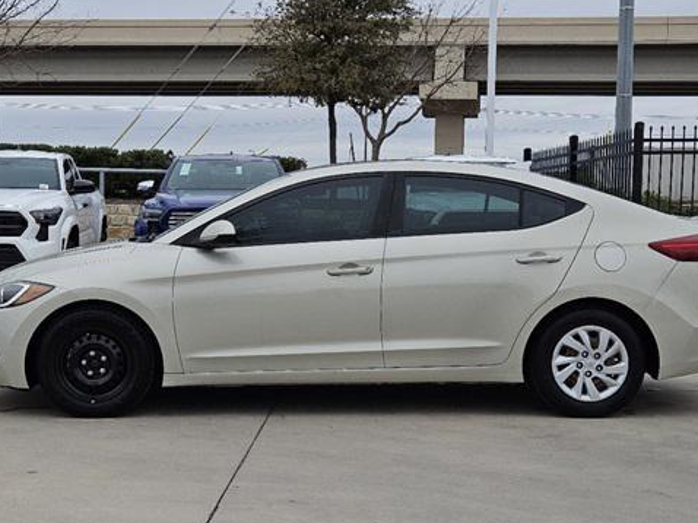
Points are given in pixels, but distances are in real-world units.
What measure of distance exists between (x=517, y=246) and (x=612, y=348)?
2.83ft

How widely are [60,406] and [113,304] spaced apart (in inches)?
28.6

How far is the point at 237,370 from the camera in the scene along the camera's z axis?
747cm

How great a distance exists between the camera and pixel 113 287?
7380 mm

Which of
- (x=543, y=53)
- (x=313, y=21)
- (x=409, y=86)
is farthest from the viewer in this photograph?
(x=543, y=53)

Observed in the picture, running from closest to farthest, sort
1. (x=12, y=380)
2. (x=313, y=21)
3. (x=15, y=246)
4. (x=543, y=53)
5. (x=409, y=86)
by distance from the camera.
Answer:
(x=12, y=380) → (x=15, y=246) → (x=313, y=21) → (x=409, y=86) → (x=543, y=53)

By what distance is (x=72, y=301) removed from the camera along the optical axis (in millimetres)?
7401

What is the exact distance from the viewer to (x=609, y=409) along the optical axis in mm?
7535

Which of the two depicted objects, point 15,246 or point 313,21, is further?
point 313,21

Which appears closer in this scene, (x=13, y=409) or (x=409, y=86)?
(x=13, y=409)

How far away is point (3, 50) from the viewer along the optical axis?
1315 inches

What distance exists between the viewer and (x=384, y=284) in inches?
293

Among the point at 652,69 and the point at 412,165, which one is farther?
the point at 652,69

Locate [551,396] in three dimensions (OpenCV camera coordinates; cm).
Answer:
(126, 84, 750)

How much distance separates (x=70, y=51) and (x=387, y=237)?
152 ft

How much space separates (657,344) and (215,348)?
108 inches

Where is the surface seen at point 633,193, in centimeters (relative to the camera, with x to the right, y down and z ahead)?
(345, -82, 1472)

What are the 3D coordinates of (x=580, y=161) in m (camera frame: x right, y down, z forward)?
(3.34, -1.44, 17.47)

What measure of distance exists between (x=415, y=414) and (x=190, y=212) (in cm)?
874

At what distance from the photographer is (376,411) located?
25.6 feet

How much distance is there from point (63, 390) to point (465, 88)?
4108 centimetres

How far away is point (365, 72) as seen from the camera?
105 feet

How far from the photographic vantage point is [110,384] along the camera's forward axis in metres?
7.47
